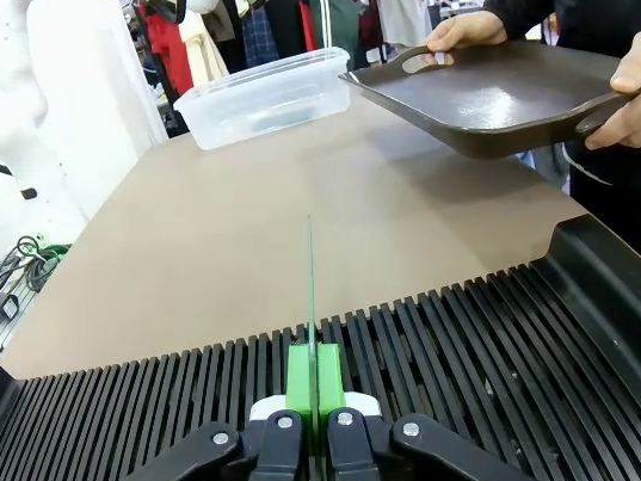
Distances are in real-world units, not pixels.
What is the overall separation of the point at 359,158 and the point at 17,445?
0.488 metres

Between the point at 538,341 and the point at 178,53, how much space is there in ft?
6.850

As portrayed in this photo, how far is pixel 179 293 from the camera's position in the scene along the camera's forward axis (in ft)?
1.220

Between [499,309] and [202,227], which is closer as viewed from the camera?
[499,309]

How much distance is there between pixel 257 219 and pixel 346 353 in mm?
256

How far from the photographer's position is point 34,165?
2.600ft

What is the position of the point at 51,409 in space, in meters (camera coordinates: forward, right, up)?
(0.240, -0.185, -0.116)

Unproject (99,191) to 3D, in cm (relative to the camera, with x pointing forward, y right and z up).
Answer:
(185.6, -104.7, 23.8)

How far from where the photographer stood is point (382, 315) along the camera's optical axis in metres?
0.259

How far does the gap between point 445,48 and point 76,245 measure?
613 mm

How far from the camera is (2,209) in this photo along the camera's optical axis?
1.264 meters

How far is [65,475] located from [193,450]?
179 millimetres

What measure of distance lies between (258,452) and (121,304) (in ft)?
1.107

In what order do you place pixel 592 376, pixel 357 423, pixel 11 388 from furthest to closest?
pixel 11 388, pixel 592 376, pixel 357 423

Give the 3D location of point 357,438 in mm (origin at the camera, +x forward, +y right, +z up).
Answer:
(95, 9, -47)

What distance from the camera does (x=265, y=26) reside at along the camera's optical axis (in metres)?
1.712

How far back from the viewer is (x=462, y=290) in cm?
26.0

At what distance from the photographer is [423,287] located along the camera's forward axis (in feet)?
0.987

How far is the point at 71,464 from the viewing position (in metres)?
0.197

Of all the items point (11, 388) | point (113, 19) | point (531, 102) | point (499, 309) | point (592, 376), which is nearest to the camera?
point (592, 376)

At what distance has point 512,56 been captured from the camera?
1.685 ft

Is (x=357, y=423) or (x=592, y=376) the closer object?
(x=357, y=423)

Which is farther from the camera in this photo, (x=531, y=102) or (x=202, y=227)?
(x=202, y=227)
